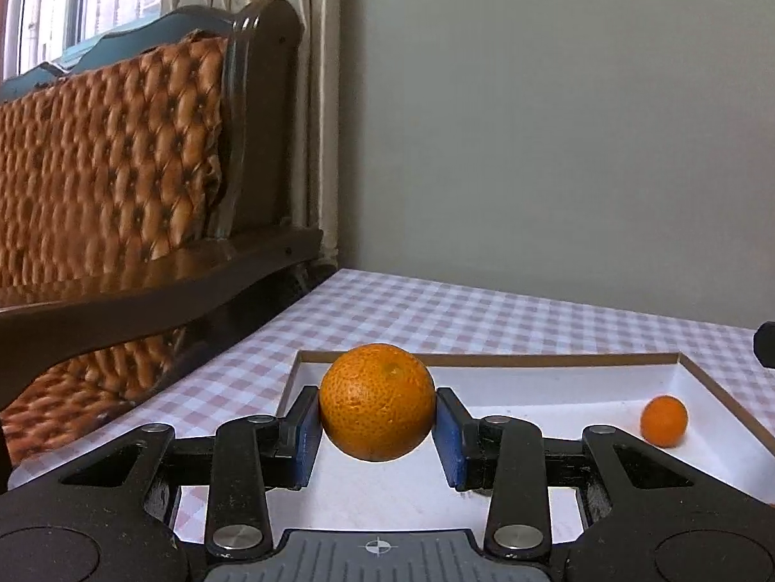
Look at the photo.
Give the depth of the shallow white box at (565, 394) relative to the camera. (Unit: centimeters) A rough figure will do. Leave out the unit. 36
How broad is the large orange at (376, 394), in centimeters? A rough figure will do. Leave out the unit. 3
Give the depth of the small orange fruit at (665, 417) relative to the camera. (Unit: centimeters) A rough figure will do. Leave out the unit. 29
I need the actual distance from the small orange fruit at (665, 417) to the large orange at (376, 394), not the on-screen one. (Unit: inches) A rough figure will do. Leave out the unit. 11
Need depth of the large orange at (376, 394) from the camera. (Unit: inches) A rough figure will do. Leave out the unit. 5
